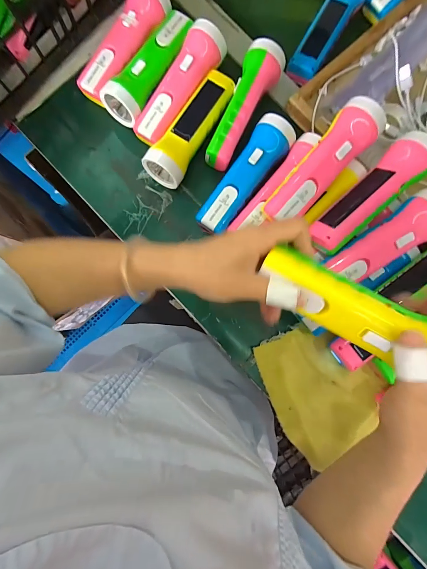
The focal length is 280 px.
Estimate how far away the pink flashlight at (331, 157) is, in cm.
32.8
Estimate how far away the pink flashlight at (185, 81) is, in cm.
37.2
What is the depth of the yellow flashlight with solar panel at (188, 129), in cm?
37.3
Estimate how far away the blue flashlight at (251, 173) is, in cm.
36.9
